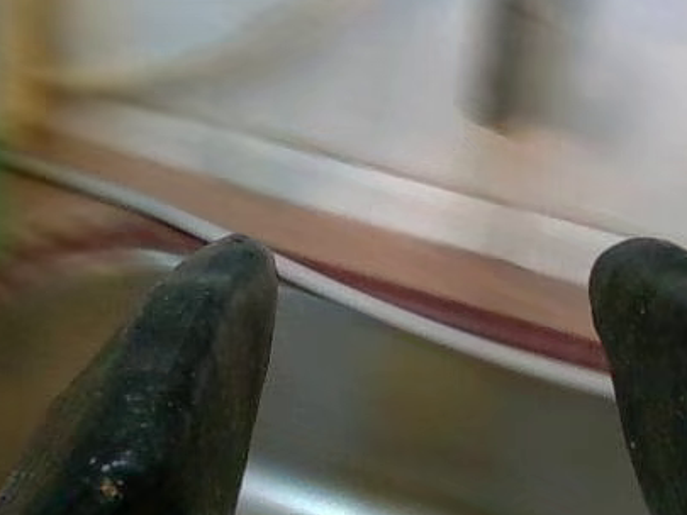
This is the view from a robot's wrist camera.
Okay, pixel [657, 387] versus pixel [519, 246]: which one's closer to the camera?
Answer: The closer one is pixel [657, 387].
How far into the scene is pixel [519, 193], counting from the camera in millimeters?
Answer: Roughly 405 mm from the viewpoint.
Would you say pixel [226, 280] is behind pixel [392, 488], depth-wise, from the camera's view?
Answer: no
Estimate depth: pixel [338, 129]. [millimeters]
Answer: Looks like 419 mm.
